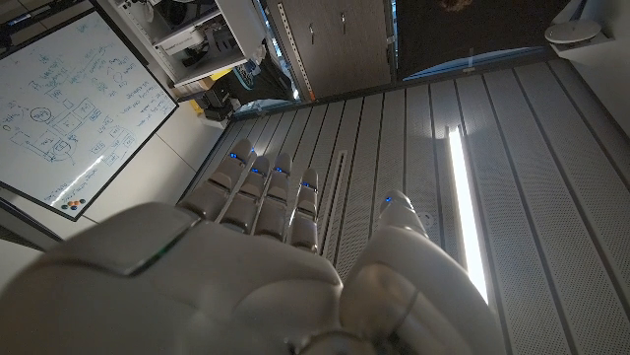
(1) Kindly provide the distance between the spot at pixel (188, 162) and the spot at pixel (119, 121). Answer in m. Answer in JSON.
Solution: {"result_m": 0.70}
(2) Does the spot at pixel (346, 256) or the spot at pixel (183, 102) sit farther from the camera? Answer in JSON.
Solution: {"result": "spot at pixel (183, 102)"}
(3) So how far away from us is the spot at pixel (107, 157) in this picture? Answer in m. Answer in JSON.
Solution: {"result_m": 1.56}
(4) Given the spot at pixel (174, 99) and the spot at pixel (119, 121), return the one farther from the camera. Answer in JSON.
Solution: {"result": "spot at pixel (174, 99)"}
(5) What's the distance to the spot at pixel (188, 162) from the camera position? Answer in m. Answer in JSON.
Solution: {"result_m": 2.27}
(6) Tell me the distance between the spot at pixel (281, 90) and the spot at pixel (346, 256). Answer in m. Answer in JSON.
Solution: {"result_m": 1.72}
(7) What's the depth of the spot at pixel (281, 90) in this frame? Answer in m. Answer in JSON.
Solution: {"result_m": 2.31}
